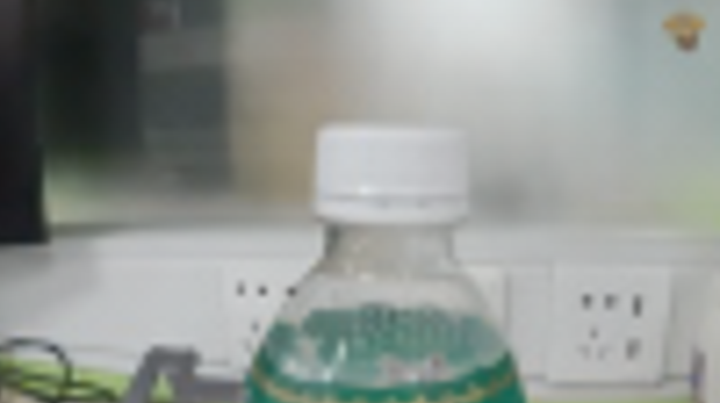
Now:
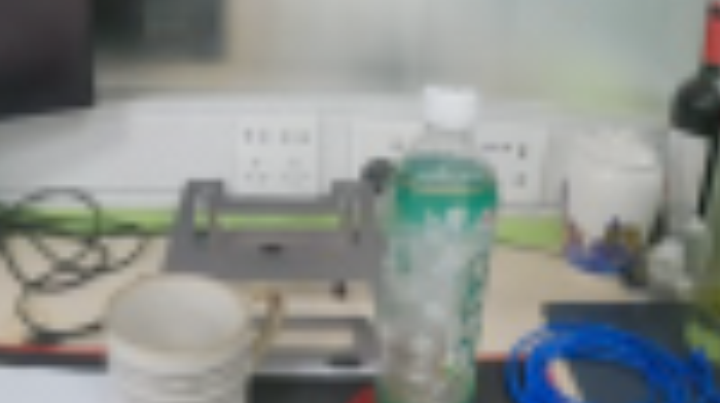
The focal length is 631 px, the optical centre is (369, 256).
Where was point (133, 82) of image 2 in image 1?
[118, 214]
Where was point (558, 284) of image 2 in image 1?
out of view
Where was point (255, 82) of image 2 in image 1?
[259, 214]
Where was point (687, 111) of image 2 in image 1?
out of view
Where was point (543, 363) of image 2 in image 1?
out of view
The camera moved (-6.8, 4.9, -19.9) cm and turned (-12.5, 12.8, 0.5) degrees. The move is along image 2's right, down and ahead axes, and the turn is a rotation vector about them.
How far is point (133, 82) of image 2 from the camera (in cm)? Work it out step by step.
Same point in image 1: (118, 214)
Lens distortion: too large to triangulate
Depth ≈ 61.8 cm
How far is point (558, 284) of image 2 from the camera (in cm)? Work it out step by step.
Same point in image 1: out of view, so can't triangulate
Depth ≈ 59.0 cm
